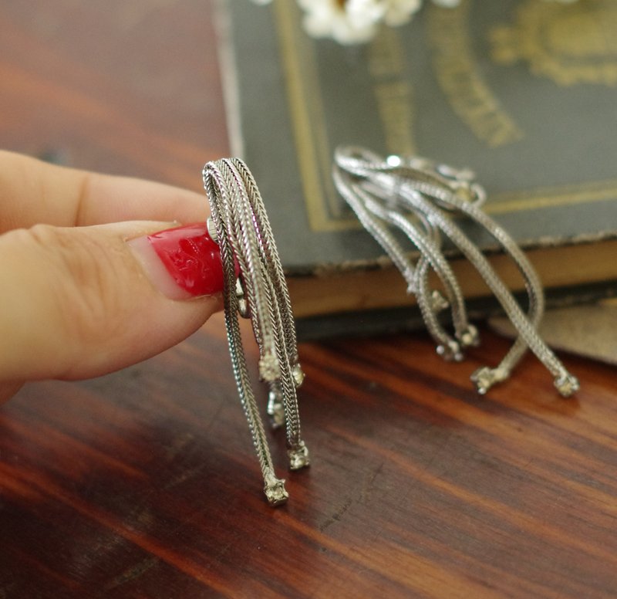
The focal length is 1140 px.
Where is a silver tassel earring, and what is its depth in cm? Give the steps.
Location: (261, 306)
Edge pixels: (227, 158), (286, 498)
Span in the image = sqrt((286 - 227)^2 + (498 - 158)^2) = 345 px
Actual span ≈ 5.8 cm
Distance from the camera = focal length * actual span / span in the image = 1140 * 5.8 / 345 = 19.2 cm
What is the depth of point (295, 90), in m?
0.256
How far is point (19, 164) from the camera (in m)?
0.217
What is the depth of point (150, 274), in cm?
19.2
